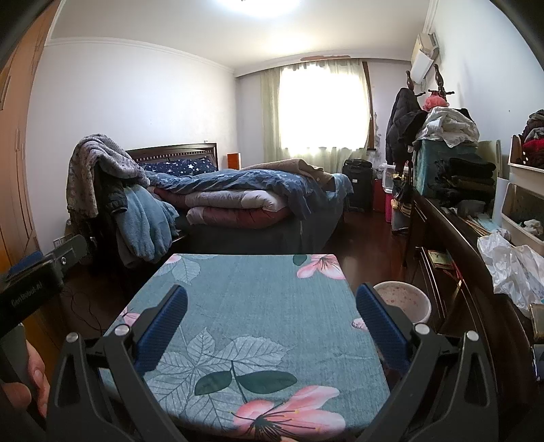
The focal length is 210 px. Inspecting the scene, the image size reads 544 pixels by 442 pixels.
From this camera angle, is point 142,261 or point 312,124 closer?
point 142,261

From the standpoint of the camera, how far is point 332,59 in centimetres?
245.8

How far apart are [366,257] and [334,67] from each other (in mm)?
2982

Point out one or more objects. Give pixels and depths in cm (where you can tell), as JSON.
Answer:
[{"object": "crumpled white plastic bag", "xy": [510, 265]}, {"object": "desk", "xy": [258, 306], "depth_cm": 45.4}, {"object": "bed", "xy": [258, 204], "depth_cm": 87.1}, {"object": "grey blanket", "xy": [92, 167]}, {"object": "black suitcase", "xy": [357, 184], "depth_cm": 275.6}, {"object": "bright curtained window", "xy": [323, 105]}]

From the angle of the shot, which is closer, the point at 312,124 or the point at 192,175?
the point at 192,175

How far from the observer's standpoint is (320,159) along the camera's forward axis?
3.226 m

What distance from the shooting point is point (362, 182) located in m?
2.734

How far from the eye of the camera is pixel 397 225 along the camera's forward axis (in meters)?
2.064

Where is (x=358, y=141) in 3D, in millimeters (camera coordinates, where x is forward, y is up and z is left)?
(2860, 1294, -1322)

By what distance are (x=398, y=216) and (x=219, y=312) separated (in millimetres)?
2211

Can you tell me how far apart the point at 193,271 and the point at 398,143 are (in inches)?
64.72

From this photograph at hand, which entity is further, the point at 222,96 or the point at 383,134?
the point at 222,96

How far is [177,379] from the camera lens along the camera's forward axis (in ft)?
0.839

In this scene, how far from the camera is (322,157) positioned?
10.522 feet

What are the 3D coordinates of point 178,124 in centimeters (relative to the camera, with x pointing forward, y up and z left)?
(249.7, 143.7, 133.8)

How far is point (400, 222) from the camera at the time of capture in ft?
6.646

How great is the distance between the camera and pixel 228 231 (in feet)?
3.211

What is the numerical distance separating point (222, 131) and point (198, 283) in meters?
3.367
